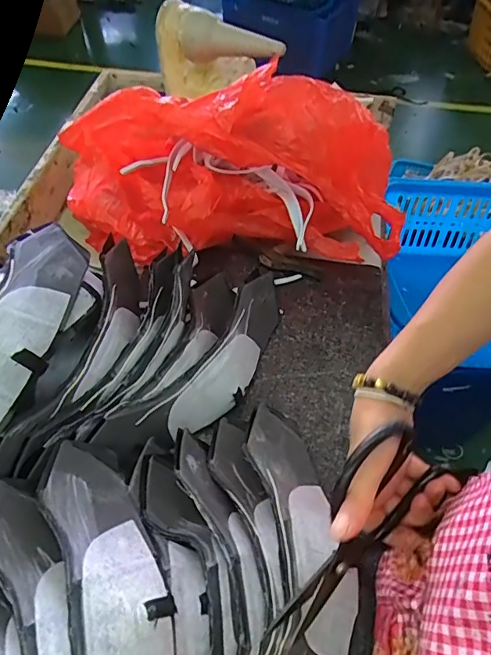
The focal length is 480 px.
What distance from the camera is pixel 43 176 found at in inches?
28.53

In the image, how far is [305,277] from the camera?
66.4cm

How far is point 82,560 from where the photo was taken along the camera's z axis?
1.193 feet

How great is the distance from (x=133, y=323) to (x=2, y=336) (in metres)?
0.15

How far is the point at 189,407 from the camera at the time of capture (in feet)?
1.66

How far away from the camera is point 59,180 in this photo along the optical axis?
764 millimetres

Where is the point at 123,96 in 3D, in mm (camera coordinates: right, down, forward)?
(-157, -296, 612)

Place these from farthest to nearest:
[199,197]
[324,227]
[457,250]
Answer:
[457,250]
[324,227]
[199,197]

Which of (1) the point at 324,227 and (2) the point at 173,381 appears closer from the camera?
(2) the point at 173,381

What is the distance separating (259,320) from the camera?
588 mm

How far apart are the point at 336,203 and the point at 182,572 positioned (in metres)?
0.45

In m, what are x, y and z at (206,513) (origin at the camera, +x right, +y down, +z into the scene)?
(-0.035, 0.166, 0.425)

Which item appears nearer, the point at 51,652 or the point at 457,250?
the point at 51,652

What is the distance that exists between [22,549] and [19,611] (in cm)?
5.5

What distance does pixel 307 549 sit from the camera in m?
0.40

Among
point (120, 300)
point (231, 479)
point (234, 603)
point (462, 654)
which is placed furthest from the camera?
point (120, 300)

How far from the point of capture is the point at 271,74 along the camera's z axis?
0.58 meters

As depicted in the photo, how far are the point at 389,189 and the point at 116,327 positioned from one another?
0.71m

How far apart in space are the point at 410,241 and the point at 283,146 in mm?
619

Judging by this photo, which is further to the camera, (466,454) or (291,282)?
(466,454)

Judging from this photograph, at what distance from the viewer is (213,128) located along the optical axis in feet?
1.86

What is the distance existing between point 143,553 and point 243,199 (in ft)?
1.46

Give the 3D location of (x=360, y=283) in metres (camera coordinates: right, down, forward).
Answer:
(0.163, -0.062, 0.673)
